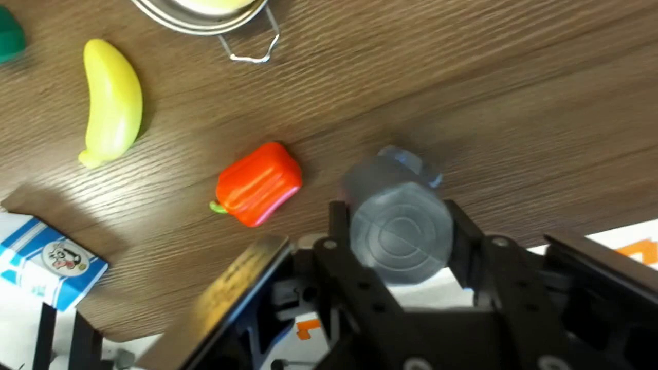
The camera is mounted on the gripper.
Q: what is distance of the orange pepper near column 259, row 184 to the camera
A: approximately 255mm
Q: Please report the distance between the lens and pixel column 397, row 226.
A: approximately 152mm
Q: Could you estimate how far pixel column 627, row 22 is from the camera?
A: approximately 226mm
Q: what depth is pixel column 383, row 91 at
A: approximately 252mm
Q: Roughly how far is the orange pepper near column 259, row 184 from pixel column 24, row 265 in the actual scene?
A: approximately 208mm
